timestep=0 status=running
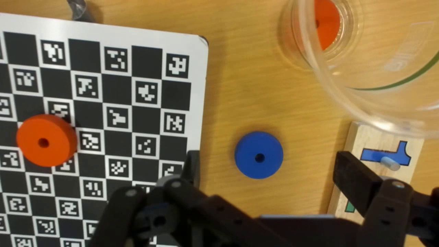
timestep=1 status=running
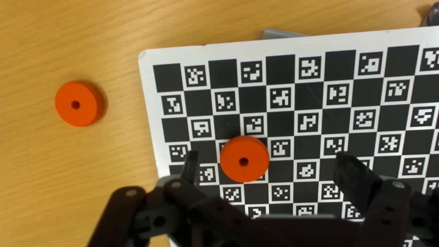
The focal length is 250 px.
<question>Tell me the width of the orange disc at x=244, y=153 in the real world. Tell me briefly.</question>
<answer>The true width of the orange disc at x=244, y=153 is 3.7 centimeters.</answer>
